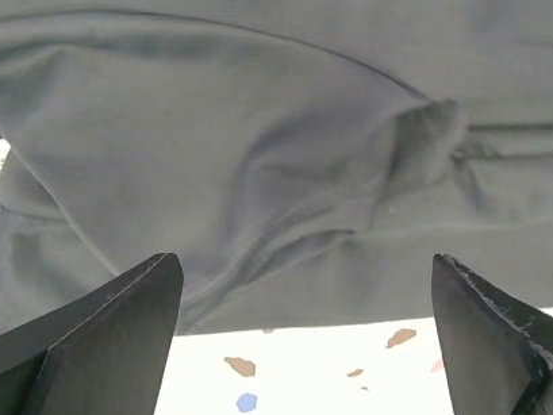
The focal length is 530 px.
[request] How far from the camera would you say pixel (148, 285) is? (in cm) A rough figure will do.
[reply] 13 cm
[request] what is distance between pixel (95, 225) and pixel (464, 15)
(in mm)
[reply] 178 mm
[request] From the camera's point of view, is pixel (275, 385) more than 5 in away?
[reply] yes
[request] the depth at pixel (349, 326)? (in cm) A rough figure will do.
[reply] 26 cm
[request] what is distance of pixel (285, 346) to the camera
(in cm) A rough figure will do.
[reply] 27 cm
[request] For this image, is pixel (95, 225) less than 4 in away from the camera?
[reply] no
